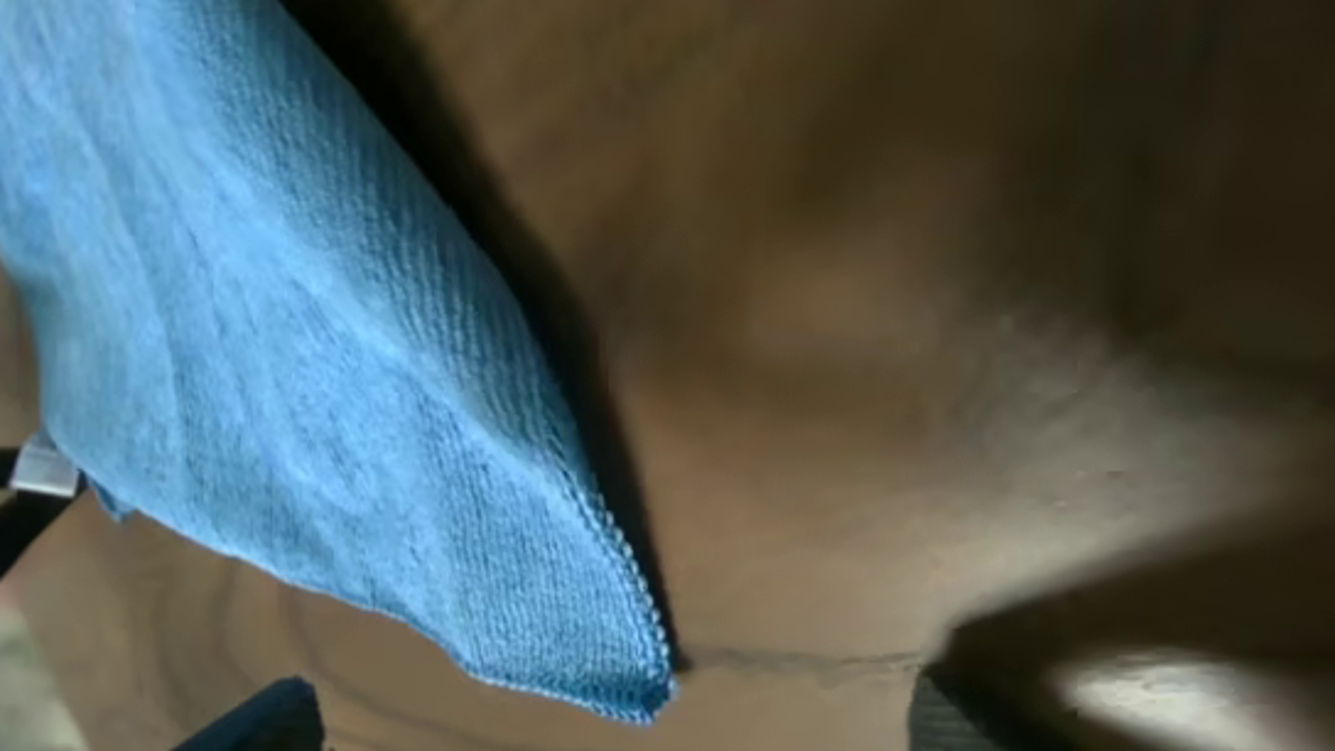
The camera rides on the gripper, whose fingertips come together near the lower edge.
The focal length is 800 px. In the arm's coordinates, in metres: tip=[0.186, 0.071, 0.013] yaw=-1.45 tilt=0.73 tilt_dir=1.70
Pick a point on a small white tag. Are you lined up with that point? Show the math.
Small white tag: pixel (47, 474)
Going straight down, the gripper lands at: (728, 622)
Error right in the picture ≈ -0.287 m
Error up in the picture ≈ -0.069 m (measured in the arm's xy plane; from this camera angle, the point appears above the landing spot)
Picture right, in the arm's axes = (cos(yaw), sin(yaw)) = (cos(-1.45), sin(-1.45)) = (0.121, -0.993)
Picture up, in the arm's axes = (-sin(yaw), cos(yaw)) = (0.993, 0.121)
Move = error right × picture right + error up × picture up = -0.287 × (0.121, -0.993) + (-0.069) × (0.993, 0.121) = (-0.103, 0.277) m
New position = tip + move = (0.186, 0.071) + (-0.103, 0.277) = (0.083, 0.348) m
Length of the move = √((-0.103)² + 0.277²) = 0.296 m
Lined up (within 0.02 m)? 0.296 ≥ 0.02, so no
